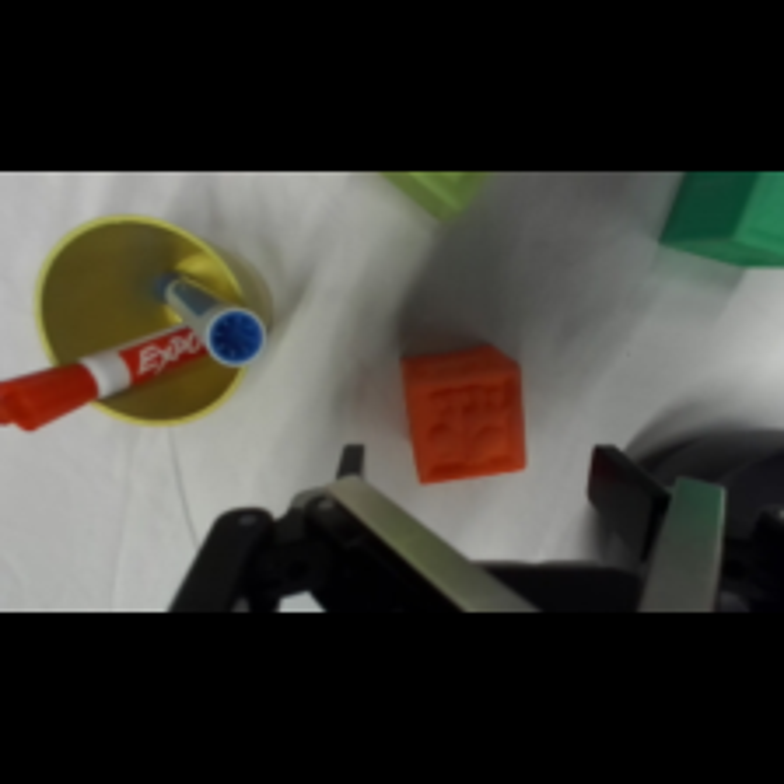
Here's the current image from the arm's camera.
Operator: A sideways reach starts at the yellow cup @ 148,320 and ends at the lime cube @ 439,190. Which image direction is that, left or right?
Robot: right
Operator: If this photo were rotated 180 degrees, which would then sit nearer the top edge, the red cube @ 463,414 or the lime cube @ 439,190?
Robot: the red cube
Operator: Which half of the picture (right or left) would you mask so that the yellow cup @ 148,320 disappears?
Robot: left
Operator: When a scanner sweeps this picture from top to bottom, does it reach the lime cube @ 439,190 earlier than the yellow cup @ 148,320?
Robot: yes
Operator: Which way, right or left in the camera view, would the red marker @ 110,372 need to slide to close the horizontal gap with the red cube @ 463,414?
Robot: right
